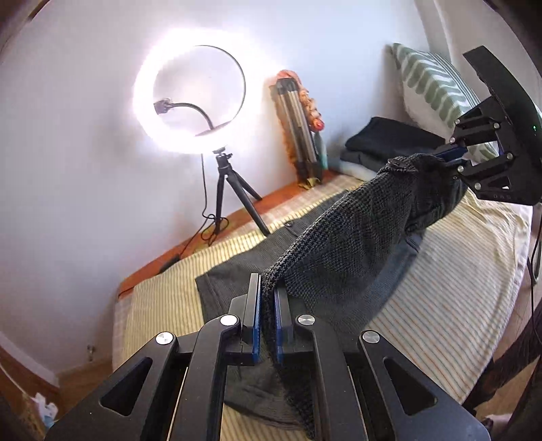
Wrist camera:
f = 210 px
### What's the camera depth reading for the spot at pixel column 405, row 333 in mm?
208 mm

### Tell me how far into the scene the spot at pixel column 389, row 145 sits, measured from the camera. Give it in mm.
444 mm

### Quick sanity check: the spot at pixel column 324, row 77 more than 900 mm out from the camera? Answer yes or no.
No

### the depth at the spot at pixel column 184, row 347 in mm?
64 mm

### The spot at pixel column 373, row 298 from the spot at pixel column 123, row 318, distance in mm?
545 mm

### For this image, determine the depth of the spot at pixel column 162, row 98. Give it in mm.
325 mm

